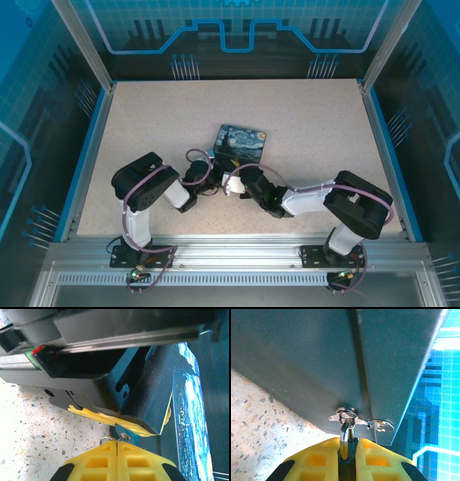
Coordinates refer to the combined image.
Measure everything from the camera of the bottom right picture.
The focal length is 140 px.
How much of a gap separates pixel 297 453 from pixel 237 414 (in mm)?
36

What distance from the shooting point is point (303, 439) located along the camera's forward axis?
12.8cm

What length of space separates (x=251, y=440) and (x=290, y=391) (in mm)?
35

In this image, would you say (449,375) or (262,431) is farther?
(449,375)

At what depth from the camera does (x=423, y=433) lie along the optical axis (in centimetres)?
62.3

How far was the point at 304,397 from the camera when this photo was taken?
8.5 centimetres

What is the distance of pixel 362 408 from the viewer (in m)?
0.080

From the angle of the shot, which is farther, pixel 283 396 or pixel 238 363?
pixel 283 396

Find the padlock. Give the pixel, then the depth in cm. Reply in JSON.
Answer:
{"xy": [344, 435], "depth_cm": 7.8}

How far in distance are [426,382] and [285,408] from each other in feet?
2.364

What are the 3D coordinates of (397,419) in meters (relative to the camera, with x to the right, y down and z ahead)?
(0.030, 0.014, 0.081)

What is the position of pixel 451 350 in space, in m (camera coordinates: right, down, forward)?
(0.518, -0.216, 0.672)

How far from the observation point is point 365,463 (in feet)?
0.199

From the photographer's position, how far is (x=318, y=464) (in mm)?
72

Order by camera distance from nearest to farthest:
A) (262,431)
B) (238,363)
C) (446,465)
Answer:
1. (238,363)
2. (262,431)
3. (446,465)

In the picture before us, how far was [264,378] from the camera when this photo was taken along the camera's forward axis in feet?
0.239

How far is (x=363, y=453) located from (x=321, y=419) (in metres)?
0.057

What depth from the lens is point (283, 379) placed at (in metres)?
0.070
